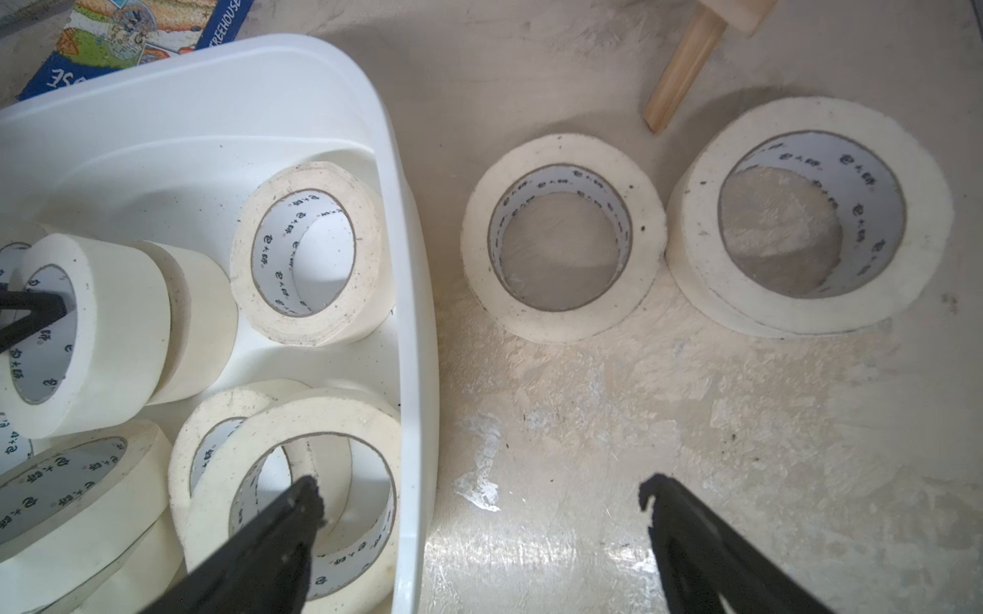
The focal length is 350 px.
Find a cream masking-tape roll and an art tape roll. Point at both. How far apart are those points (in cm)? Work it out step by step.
Cream masking-tape roll: pixel (83, 500), depth ≈ 20.2 cm
Art tape roll: pixel (827, 139), depth ≈ 17.7 cm
Gap across the image ≈ 45.3 cm
Depth gap = 20.2 - 17.7 = 2.5 cm
Distance = sqrt(gap across the image^2 + depth gap^2) = sqrt(45.3^2 + 2.5^2) = 45.4 cm
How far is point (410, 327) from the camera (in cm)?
15.3
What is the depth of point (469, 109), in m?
0.26
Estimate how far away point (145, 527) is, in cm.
22.0
